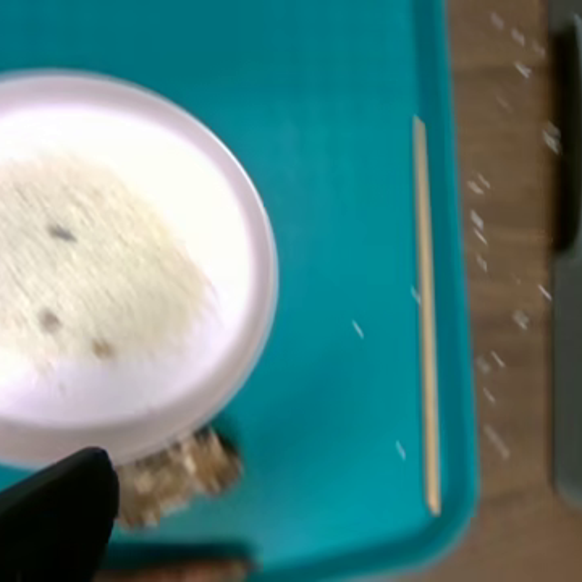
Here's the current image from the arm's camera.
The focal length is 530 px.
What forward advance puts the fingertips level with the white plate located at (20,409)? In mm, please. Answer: Roughly 133 millimeters.
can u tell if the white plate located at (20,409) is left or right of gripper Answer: Left.
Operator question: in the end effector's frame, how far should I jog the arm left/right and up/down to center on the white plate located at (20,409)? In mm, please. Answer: 171 millimeters left, 92 millimeters down.
